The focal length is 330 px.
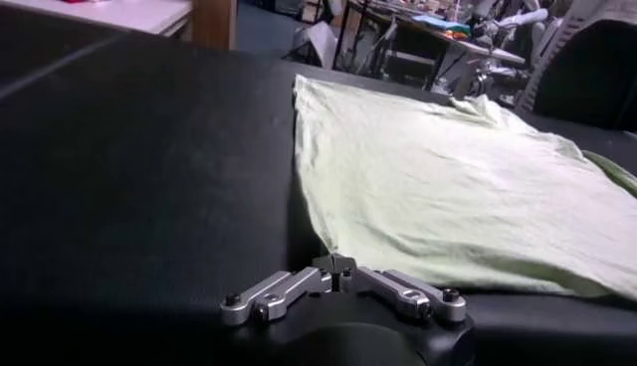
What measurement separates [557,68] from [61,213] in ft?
4.190

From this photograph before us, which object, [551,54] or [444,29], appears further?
[444,29]

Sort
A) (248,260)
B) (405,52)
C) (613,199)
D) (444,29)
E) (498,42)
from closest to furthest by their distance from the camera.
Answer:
(248,260)
(613,199)
(444,29)
(498,42)
(405,52)

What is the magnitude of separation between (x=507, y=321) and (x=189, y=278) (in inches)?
8.93

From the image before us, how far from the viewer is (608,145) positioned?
0.704 meters

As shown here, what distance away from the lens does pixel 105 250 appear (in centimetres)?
21.4

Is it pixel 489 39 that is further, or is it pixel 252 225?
pixel 489 39

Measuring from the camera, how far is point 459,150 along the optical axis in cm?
48.0

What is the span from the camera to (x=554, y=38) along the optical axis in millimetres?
1375

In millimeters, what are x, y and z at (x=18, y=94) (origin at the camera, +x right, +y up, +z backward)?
(-319, 94, -344)

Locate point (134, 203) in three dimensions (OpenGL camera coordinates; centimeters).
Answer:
(-14.4, -1.5, -25.5)

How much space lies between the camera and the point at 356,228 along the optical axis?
28.8 cm

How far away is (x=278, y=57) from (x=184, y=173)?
3.585 meters

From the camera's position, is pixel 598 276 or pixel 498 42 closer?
pixel 598 276

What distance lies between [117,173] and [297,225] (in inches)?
6.31

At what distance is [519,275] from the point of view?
0.276 m

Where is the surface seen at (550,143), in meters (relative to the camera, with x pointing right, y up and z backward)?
(0.426, 0.074, -0.595)

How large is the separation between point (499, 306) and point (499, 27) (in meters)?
2.693

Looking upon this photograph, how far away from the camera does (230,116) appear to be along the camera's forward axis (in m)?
0.415

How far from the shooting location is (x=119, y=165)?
0.288 meters

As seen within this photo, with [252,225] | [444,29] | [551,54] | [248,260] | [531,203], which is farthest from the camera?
[444,29]

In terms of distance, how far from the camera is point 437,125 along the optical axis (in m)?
0.545

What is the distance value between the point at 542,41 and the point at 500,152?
6.073 ft
